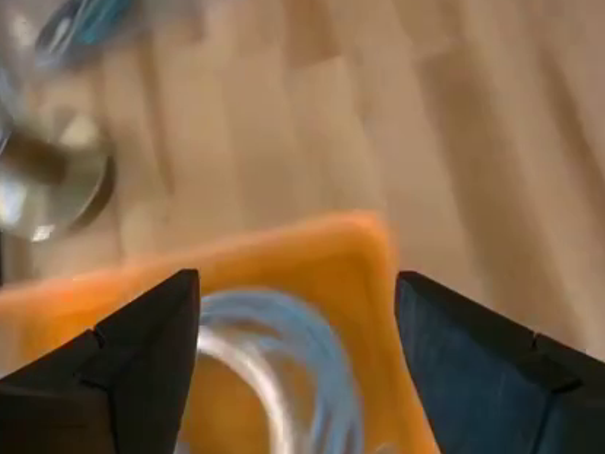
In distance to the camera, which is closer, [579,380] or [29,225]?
[579,380]

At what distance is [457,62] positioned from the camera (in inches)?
12.93

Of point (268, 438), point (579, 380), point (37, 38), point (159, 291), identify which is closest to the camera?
point (579, 380)

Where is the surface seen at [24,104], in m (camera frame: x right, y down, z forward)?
(-0.226, -0.099, 0.362)

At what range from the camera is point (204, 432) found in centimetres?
29.3

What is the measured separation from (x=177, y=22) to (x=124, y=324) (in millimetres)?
345

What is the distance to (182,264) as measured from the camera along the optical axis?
0.32m

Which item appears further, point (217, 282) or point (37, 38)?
point (37, 38)

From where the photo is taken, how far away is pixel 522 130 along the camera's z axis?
314 mm

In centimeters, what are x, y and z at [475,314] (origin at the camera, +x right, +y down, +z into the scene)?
(3.0, 1.5, 8.5)

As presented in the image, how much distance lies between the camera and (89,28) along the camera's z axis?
35.3cm

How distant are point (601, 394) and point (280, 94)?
30.6 centimetres

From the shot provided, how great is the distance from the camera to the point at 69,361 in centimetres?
6.2

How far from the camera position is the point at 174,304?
0.08 m

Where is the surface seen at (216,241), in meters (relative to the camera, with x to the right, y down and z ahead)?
(-0.060, 0.010, 0.322)

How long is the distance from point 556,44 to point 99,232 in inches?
13.33

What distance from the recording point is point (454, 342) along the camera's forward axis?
3.30 inches

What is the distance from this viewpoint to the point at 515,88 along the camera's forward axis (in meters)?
0.32

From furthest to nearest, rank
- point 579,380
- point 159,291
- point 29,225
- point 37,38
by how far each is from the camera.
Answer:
1. point 37,38
2. point 29,225
3. point 159,291
4. point 579,380

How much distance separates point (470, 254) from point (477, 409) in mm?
237

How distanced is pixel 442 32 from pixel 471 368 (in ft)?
1.01

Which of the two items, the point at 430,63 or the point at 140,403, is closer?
the point at 140,403

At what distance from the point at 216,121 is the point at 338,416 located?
214 millimetres
